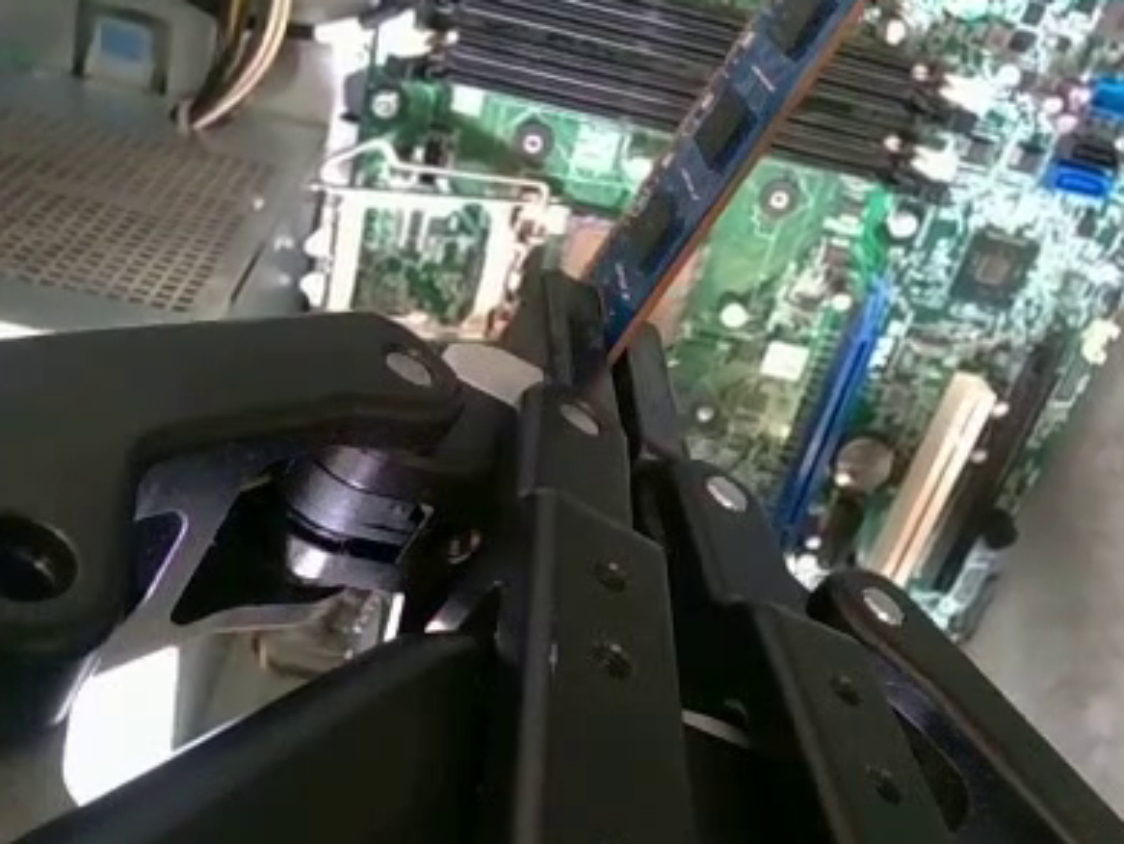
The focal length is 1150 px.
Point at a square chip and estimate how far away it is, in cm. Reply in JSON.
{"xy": [998, 261], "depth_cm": 34.9}
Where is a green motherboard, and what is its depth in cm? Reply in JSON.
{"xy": [891, 325], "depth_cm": 36.1}
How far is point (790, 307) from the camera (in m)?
0.36
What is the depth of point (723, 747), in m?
0.09
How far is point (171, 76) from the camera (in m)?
0.33
